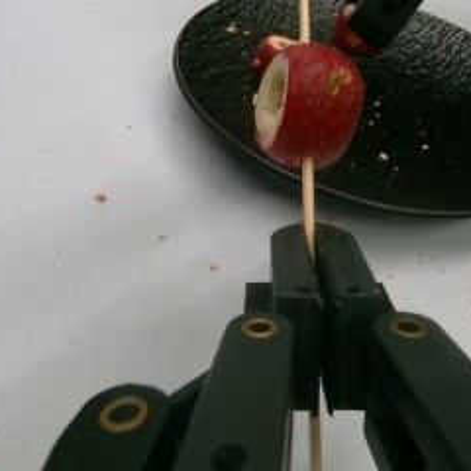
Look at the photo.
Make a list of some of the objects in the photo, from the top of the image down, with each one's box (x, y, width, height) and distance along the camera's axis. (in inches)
red apple piece: [334, 2, 47, 55], 8.2 in
red apple piece: [253, 35, 43, 43], 8.2 in

